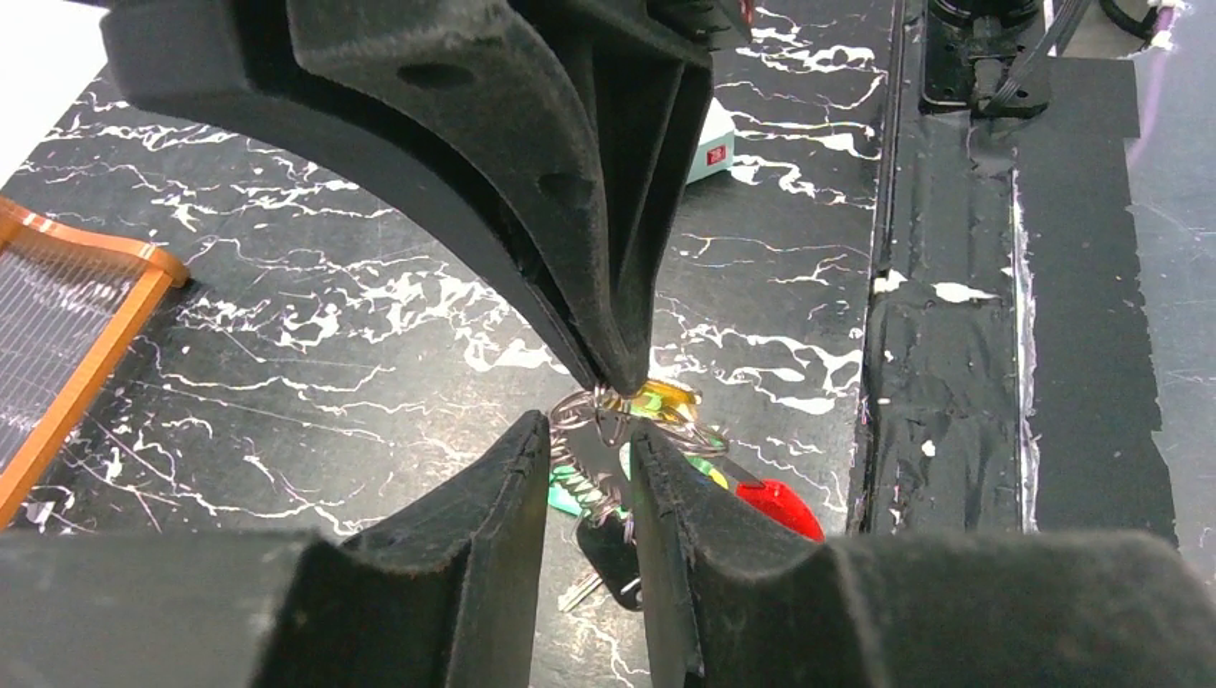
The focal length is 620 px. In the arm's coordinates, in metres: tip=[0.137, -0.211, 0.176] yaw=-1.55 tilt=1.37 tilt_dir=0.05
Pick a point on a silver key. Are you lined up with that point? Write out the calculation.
Silver key: pixel (584, 586)
Going straight down, the gripper lands at: (587, 423)
Offset right in the image ≈ -0.031 m
Offset up in the image ≈ -0.015 m
Image right, in the arm's axes = (cos(yaw), sin(yaw)) = (cos(-1.55), sin(-1.55)) = (0.021, -1.000)
Image up, in the arm's axes = (-sin(yaw), cos(yaw)) = (1.000, 0.021)
Move = offset right * image right + offset up * image up = -0.031 * (0.021, -1.000) + (-0.015) * (1.000, 0.021) = (-0.016, 0.031) m
Target = tip + move = (0.137, -0.211) + (-0.016, 0.031) = (0.121, -0.180) m
Distance to move = sqrt((-0.016)^2 + 0.031^2) = 0.035 m
Lined up (within 0.02 m)? 0.035 >= 0.02, so no
